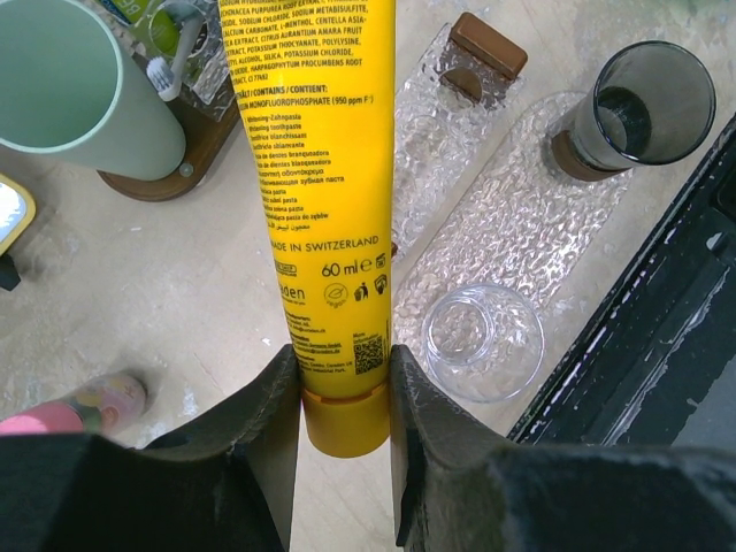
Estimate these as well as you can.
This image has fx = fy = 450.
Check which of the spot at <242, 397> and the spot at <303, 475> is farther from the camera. the spot at <303, 475>
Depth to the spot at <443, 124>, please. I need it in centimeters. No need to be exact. about 40 cm
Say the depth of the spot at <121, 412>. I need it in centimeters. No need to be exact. about 35 cm
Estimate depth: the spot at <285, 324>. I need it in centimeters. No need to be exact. about 40 cm
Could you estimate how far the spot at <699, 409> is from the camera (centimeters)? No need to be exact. about 40 cm
